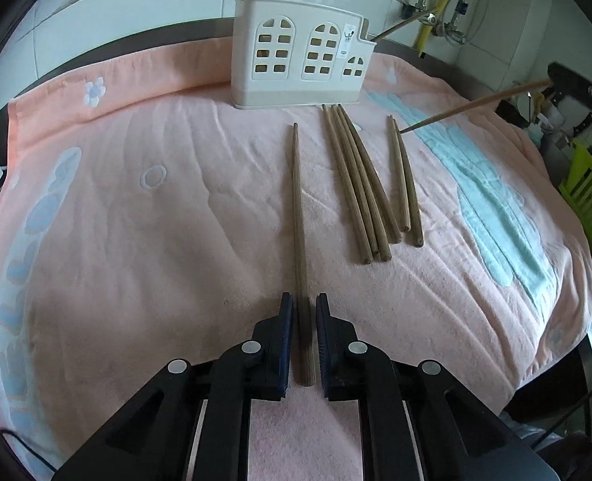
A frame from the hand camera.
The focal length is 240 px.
<question>how far apart the holder at (x=298, y=62) and the point at (x=262, y=333)
(in cm) Round it. Answer in JSON.</question>
<answer>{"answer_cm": 28}</answer>
<question>Distance between the lone chopstick at (x=300, y=221) and the point at (x=462, y=74) please
(in cm) Round it. Answer in JSON.</question>
<answer>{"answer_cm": 73}</answer>
<question>Which object lies further away from the lens, the lone chopstick at (x=300, y=221) or the holder at (x=298, y=62)? Answer in JSON.</question>
<answer>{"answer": "holder"}</answer>
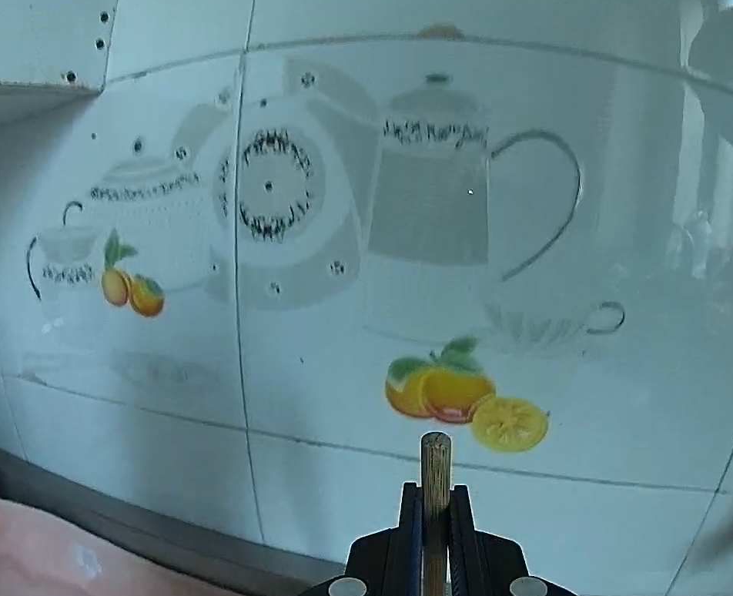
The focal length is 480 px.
<question>how far apart the upright chopstick at (x=433, y=550) and the wall tiles at (x=430, y=242)
(in cm) Round it. Answer in JSON.</question>
<answer>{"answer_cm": 18}</answer>
<question>Distance between the point at (x=729, y=289) and the point at (x=632, y=524) please
(in cm) Round it. Answer in JSON.</question>
<answer>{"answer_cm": 17}</answer>
<question>Which object lies further away from the lens, the wall tiles at (x=430, y=242) or the upright chopstick at (x=433, y=550)? Answer in JSON.</question>
<answer>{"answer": "wall tiles"}</answer>
